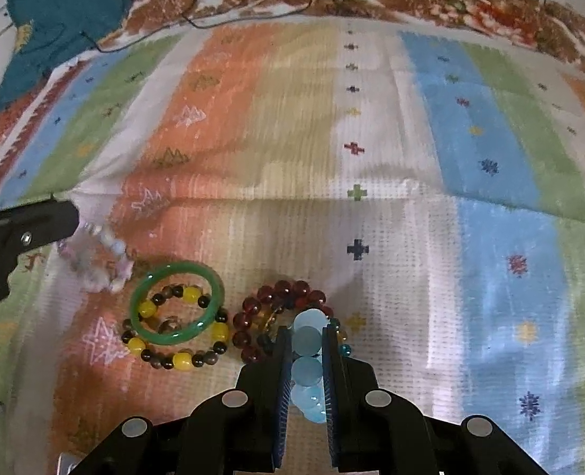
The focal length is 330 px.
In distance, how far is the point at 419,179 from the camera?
276 millimetres

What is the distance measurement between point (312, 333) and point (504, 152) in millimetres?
314

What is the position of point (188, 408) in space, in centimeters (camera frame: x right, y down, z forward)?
(-7.4, 11.6, 19.3)

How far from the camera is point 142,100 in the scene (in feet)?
1.278

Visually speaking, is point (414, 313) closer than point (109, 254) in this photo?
Yes

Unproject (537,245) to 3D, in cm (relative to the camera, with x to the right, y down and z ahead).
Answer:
(21.8, 0.3, 23.2)

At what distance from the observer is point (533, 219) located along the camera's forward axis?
0.245m

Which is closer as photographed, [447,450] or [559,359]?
[447,450]

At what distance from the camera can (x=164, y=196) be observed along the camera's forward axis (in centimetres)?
29.2

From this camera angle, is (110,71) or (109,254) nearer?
(109,254)

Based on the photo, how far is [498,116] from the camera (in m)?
0.330

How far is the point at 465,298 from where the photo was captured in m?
0.215

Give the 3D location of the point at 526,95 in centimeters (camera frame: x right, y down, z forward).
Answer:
(34.4, -22.2, 36.1)

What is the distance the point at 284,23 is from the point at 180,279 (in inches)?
18.71

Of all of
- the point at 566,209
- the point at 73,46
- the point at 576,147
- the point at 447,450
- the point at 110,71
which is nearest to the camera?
the point at 447,450

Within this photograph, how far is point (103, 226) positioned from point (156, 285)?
9.4cm

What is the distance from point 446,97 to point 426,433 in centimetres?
39.8

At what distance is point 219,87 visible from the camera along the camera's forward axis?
15.06 inches

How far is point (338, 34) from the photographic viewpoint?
0.446 metres

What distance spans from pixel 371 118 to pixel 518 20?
1.925 feet

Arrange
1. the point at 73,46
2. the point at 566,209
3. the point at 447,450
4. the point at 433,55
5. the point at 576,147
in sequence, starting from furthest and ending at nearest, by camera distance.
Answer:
the point at 73,46
the point at 433,55
the point at 576,147
the point at 566,209
the point at 447,450

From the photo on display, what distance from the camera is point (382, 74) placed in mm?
376

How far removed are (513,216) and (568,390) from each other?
0.163 meters
